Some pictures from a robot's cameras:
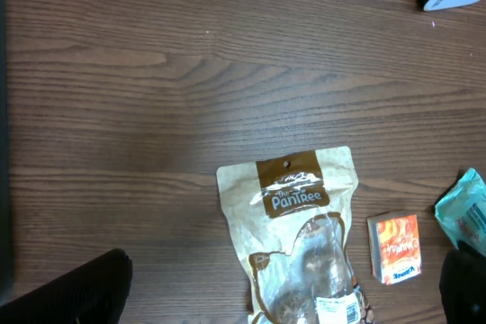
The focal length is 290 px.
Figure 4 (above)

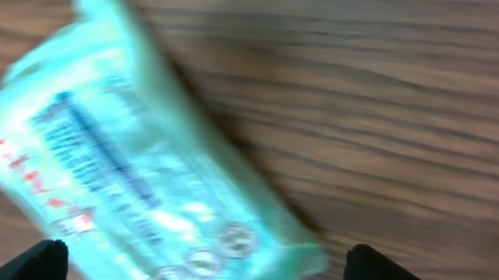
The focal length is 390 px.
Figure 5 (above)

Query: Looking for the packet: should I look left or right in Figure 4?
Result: right
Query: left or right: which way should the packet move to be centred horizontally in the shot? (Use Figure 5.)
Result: right
